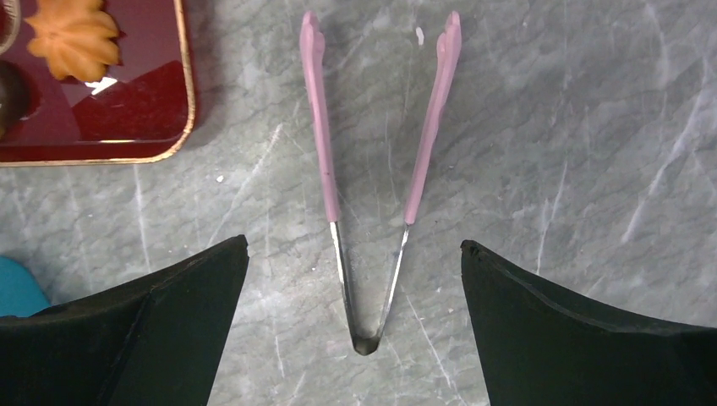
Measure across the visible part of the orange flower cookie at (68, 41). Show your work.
Real span ≈ 3.8 cm
Edges: (30, 41), (112, 41)
Span in pixels = 112 − 30 = 82 px
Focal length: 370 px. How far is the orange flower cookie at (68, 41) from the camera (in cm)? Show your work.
Depth = focal length × real span ÷ span in pixels = 370 × 3.8 ÷ 82 = 17.1 cm
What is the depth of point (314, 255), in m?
0.212
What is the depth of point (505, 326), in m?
0.101
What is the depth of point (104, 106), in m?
0.195
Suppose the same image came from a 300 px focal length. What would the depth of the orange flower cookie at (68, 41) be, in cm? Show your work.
Depth = focal length × real span ÷ span in pixels = 300 × 3.8 ÷ 82 = 13.9 cm
